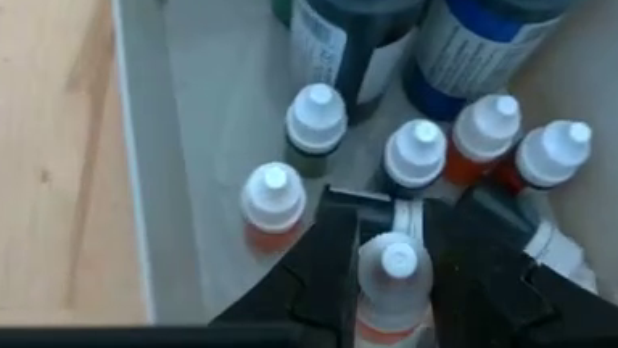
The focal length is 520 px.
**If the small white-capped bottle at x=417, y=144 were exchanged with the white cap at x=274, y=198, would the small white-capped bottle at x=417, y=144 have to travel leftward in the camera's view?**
yes

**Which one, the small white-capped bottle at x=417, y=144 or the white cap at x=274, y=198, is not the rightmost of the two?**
the white cap

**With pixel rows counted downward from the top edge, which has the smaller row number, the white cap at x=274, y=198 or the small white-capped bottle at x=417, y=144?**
the small white-capped bottle

